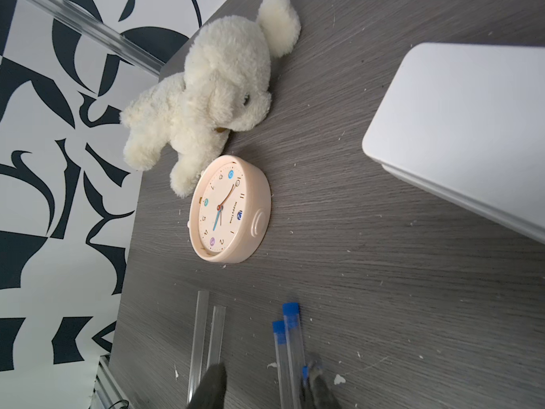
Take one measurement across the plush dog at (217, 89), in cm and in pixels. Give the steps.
Real size ≈ 27.2 cm
Edge pixels: (141, 170), (293, 9)
Size in the image = √((293 - 141)² + (170 - 9)²) = 221 px
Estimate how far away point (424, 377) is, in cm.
17.6
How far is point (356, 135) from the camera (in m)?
0.239
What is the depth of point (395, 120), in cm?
15.8
